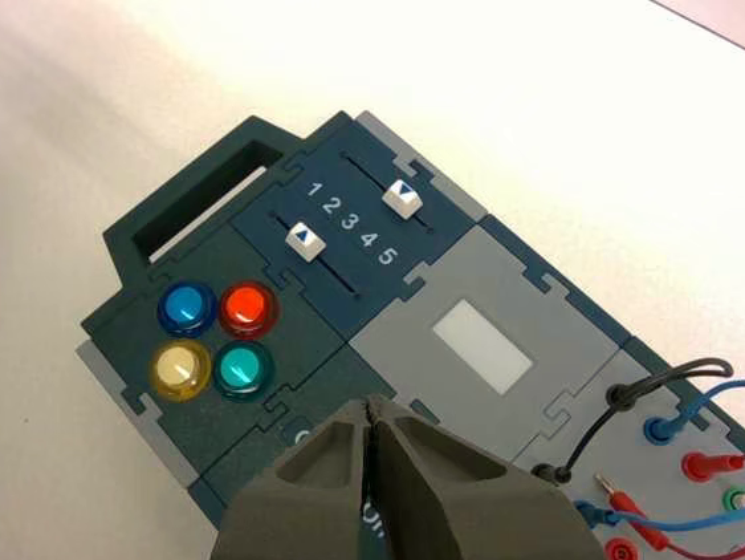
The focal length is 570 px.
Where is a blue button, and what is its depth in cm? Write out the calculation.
Location: (187, 304)
Opposite edges: (158, 309), (214, 309)
Size in the image = 214 - 158 = 56 px
Actual size ≈ 2.9 cm
Distance from the camera = focal length · actual size / size in the image = 570 · 2.9 / 56 = 29.5 cm
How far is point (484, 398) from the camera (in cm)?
28.2
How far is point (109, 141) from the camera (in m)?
0.45
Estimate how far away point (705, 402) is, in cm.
27.5
